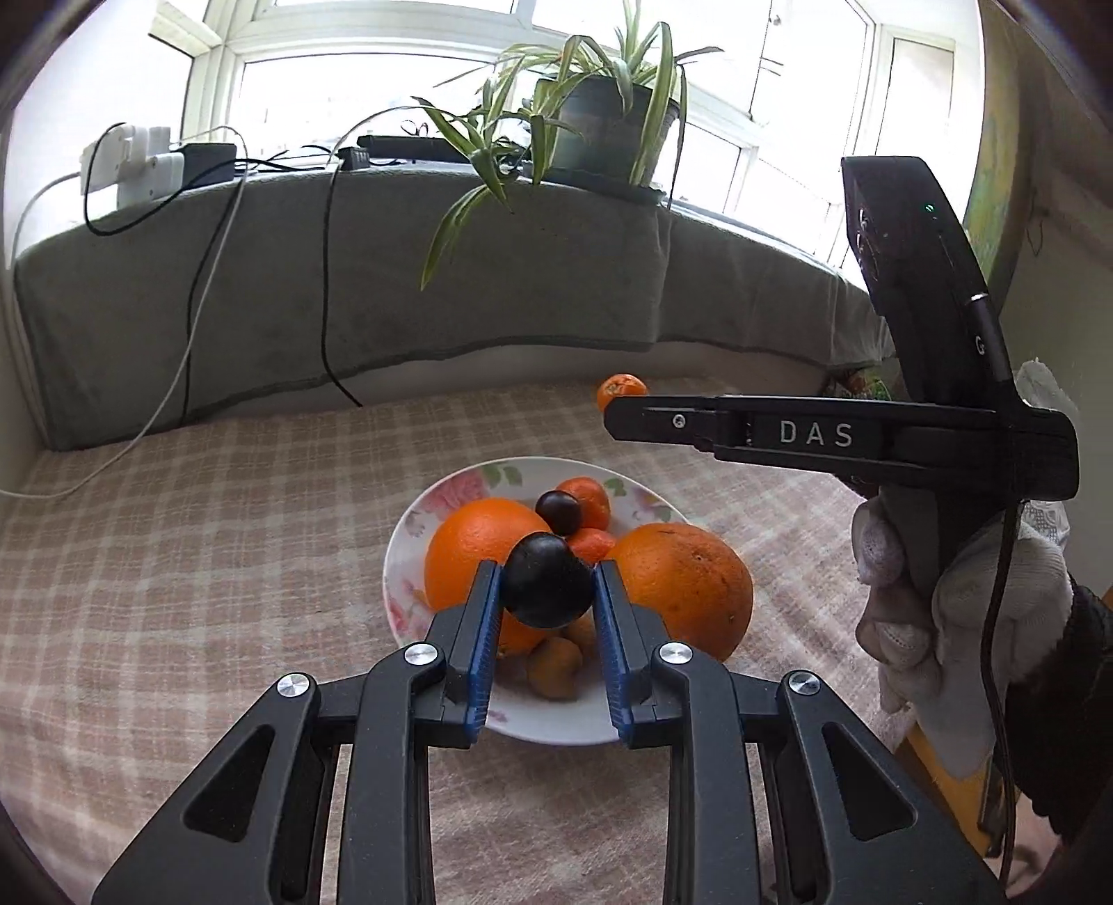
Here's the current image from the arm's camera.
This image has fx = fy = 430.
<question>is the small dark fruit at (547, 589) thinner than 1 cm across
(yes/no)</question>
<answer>No.</answer>
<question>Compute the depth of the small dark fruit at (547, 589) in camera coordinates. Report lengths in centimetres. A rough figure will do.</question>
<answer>Around 11 cm.</answer>
